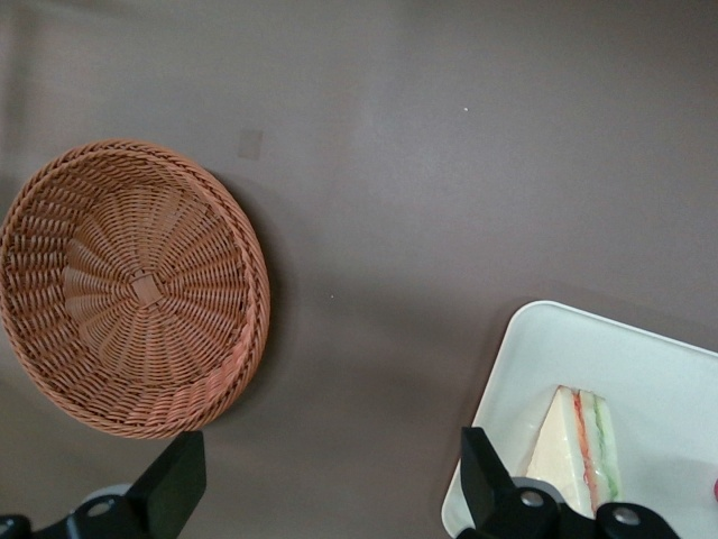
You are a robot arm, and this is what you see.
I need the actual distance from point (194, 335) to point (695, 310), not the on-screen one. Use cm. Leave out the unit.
48.7
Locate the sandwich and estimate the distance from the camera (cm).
(578, 450), 38.1 centimeters
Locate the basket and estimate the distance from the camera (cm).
(136, 286), 46.4 centimeters
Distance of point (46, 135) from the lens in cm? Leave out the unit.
47.5
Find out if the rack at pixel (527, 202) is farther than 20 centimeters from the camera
no rack in view
